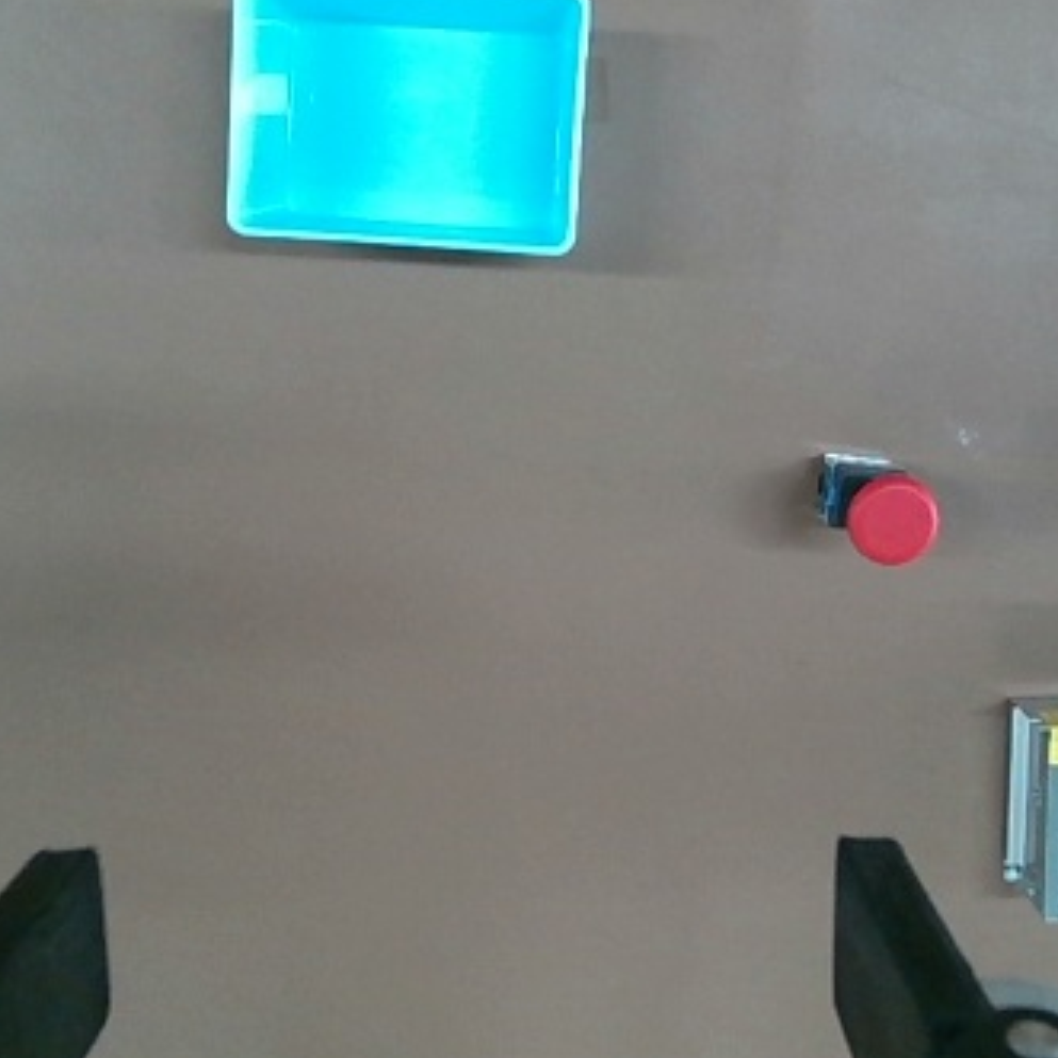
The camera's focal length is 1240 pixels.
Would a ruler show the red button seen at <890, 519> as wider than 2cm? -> Yes.
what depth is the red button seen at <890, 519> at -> 20.6in.
